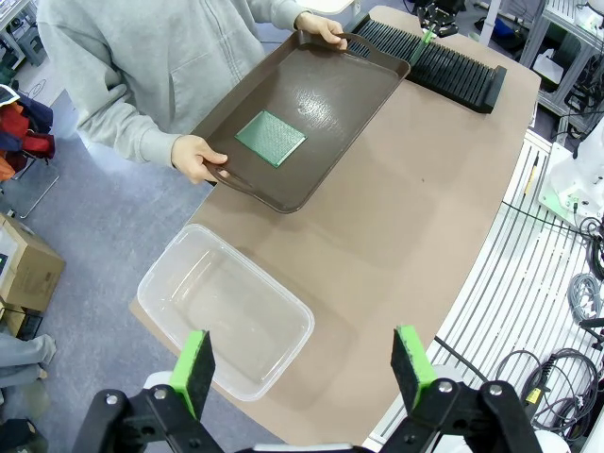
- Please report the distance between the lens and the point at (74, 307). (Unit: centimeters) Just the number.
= 165.9
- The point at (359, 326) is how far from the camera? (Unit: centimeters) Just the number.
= 64.9
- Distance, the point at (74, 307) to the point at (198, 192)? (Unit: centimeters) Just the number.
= 103.1
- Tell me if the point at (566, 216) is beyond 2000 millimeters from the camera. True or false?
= False.
